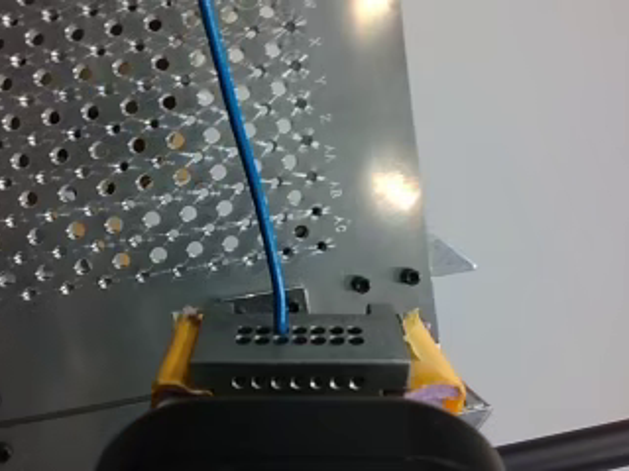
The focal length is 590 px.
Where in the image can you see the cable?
(248, 165)

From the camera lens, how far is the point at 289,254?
33.2cm

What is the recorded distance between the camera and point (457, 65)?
361mm

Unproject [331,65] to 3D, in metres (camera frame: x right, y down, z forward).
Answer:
(0.009, -0.092, 0.324)

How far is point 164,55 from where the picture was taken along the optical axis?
0.309 m

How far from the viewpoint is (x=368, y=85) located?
1.078 feet

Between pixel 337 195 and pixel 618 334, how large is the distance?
224mm

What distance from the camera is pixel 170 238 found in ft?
1.048

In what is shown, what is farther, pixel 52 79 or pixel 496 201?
pixel 496 201

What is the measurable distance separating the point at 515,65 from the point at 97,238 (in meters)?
0.266

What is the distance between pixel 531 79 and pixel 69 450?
1.139ft

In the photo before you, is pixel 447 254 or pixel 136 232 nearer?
pixel 136 232

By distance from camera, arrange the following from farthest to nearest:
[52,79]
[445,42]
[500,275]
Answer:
[500,275]
[445,42]
[52,79]

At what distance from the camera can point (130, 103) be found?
312mm

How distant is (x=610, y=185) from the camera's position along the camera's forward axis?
0.391 m

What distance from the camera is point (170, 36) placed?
1.013 feet

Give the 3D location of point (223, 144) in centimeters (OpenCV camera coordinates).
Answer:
(-4.9, -4.9, 31.9)

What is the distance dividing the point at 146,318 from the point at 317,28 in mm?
183
